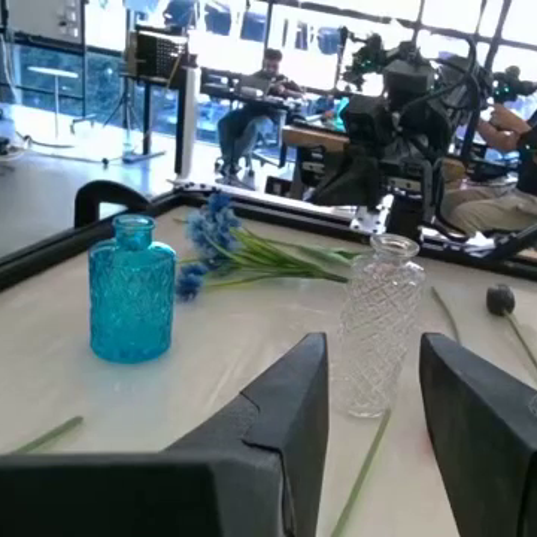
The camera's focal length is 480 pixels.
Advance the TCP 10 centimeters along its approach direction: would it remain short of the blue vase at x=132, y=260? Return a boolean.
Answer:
true
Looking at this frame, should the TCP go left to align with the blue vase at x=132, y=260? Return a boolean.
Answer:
true
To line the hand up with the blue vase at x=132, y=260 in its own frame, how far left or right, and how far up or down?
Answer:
left 15.8 centimeters, down 5.8 centimeters
